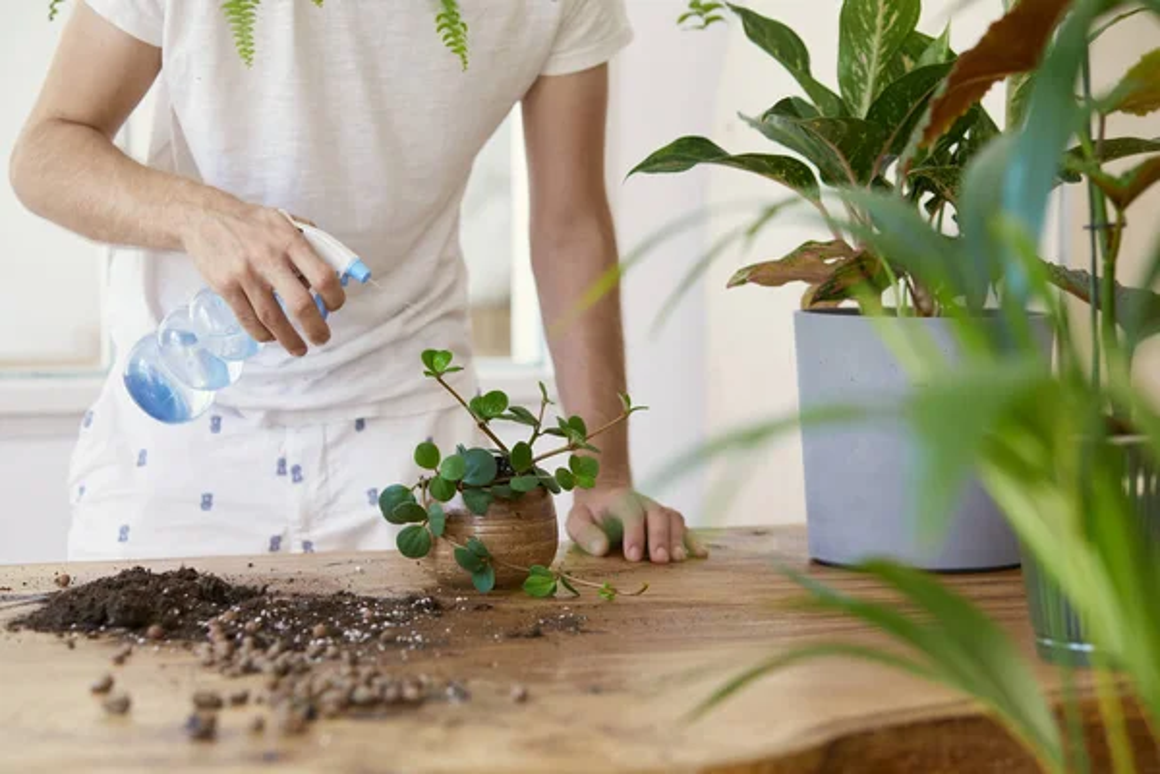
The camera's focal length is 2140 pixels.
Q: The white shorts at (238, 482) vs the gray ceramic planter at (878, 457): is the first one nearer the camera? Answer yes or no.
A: no
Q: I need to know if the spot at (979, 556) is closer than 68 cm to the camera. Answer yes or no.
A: no
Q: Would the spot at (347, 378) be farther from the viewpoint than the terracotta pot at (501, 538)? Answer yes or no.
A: yes
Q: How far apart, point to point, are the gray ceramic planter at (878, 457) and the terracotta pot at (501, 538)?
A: 283 mm
